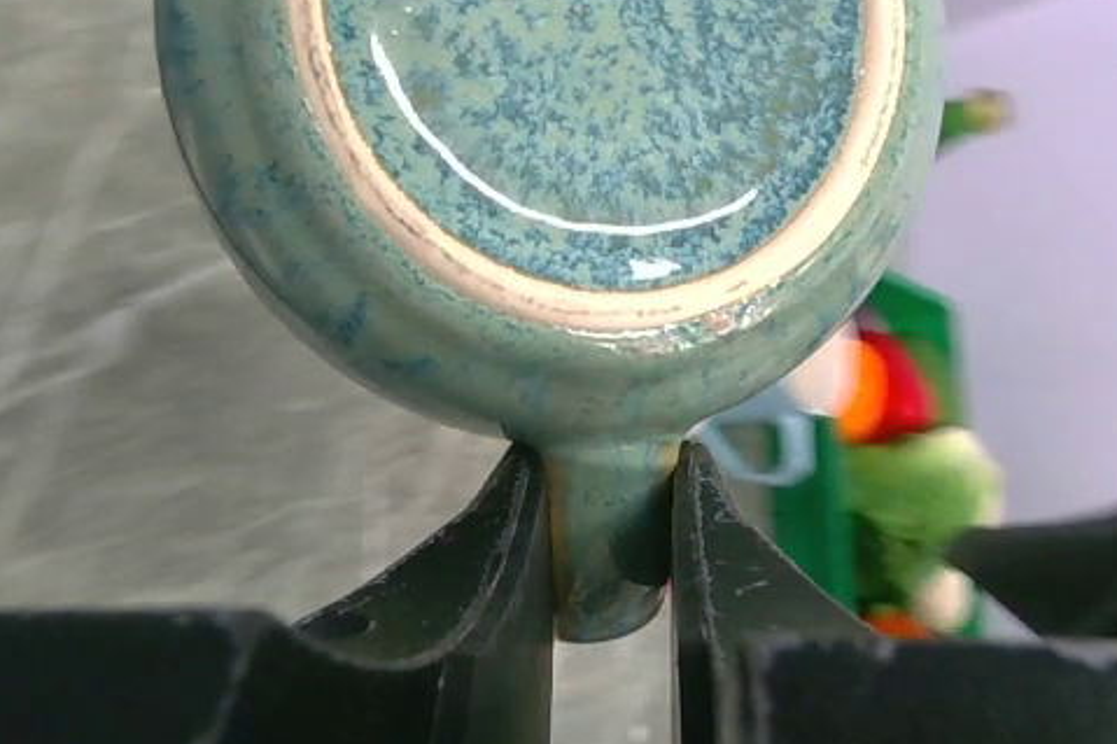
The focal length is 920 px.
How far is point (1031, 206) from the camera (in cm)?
88.4
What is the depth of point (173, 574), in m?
0.333
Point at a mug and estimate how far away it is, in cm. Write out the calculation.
Position in the image: (553, 73)
Opposite edges: (208, 211), (908, 211)
Size in the image = 908 - 208 = 700 px
Physical size ≈ 8.3 cm
Distance from the camera = focal length · physical size / size in the image = 920 · 8.3 / 700 = 10.9 cm
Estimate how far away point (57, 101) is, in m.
0.326
